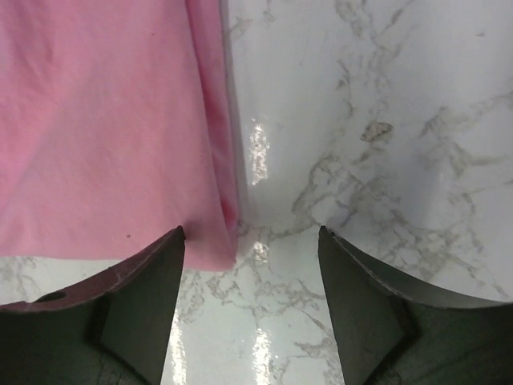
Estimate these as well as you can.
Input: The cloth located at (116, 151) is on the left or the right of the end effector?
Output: Left, I think.
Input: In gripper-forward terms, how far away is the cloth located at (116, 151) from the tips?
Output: 4.3 cm in the pointing direction.
